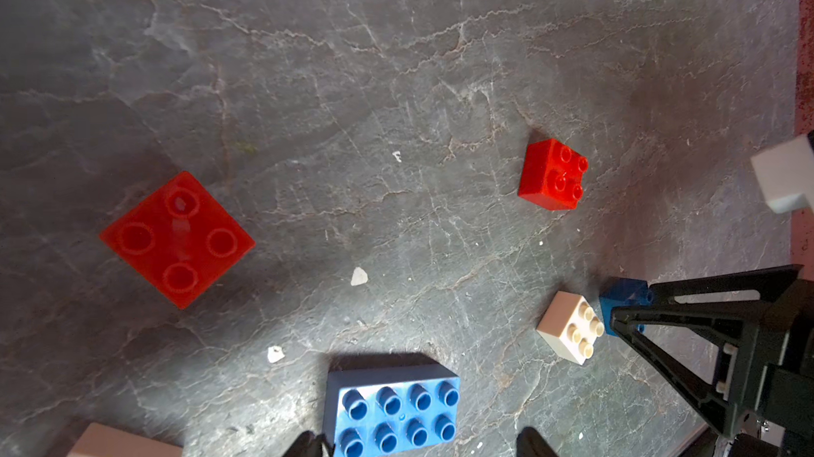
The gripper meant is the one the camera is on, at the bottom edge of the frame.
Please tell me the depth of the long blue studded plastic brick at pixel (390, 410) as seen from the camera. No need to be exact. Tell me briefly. Approximately 0.15m.
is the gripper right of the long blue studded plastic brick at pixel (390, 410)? Yes.
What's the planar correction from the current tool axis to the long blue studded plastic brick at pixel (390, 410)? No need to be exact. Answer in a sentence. You'd move 0.01m to the left and 0.04m down.
